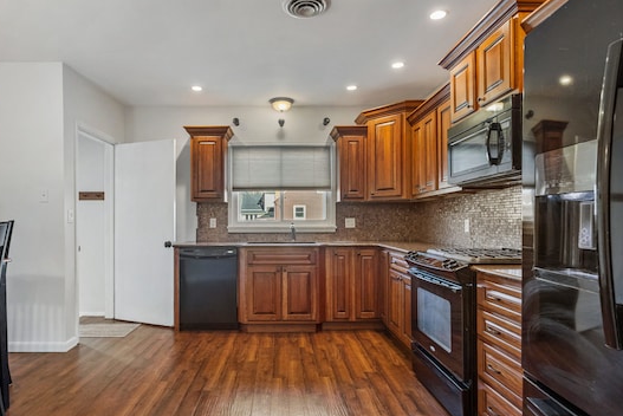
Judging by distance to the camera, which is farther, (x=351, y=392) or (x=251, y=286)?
(x=251, y=286)

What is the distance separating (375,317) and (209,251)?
1834 millimetres

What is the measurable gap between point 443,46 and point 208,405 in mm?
3143

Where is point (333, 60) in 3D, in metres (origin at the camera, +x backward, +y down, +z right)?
(-3.30, -1.26, 0.18)

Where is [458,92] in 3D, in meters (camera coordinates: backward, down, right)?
(-2.71, -0.79, 1.01)

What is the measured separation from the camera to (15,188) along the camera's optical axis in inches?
122

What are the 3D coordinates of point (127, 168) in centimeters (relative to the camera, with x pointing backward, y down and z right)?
(-408, -44, -207)

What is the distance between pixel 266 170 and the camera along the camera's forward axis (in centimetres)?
450

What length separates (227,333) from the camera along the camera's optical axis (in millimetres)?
3703

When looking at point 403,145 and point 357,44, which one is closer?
point 357,44

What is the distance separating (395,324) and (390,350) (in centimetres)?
23

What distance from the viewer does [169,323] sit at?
3.85 metres

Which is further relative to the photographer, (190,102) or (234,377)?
(190,102)

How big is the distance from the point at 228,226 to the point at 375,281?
183 cm

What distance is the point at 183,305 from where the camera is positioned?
3.79 m

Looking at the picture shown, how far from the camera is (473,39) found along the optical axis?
2449mm

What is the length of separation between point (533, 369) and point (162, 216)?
11.9 feet

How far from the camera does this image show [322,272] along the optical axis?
385cm

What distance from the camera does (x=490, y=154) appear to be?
218 cm

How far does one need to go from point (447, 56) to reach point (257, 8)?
4.45 ft

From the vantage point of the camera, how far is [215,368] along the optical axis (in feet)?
9.16

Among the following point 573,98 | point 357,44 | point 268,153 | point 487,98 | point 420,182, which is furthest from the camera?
point 268,153

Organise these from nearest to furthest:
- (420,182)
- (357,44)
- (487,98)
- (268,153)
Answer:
(487,98)
(357,44)
(420,182)
(268,153)
